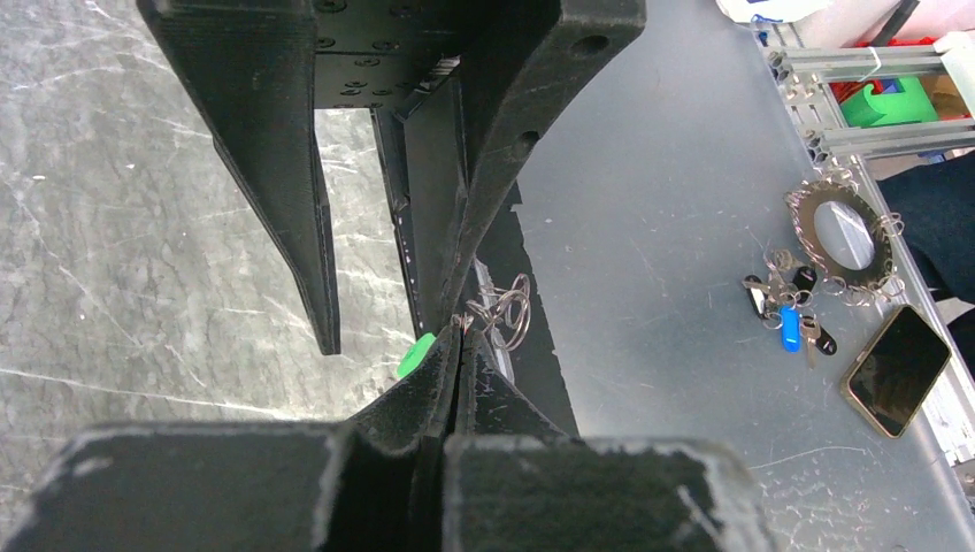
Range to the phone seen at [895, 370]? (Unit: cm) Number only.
51.3
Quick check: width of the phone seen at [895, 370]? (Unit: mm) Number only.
75
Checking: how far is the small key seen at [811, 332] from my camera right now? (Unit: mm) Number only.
513
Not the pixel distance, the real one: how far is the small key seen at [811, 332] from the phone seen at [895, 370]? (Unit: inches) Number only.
3.8
